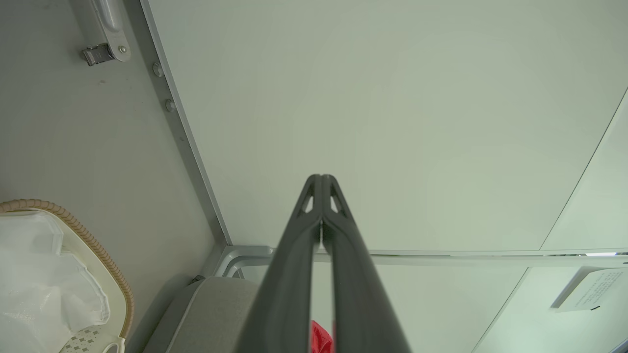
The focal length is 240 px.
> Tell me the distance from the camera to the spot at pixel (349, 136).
25.3 inches
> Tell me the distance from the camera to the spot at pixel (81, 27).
17.3 inches
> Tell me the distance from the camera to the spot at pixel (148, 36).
23.9 inches
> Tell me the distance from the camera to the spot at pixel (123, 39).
17.9 inches
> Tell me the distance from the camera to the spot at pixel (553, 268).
31.2 inches
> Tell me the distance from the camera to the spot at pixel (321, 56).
21.5 inches
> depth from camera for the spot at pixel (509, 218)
28.1 inches
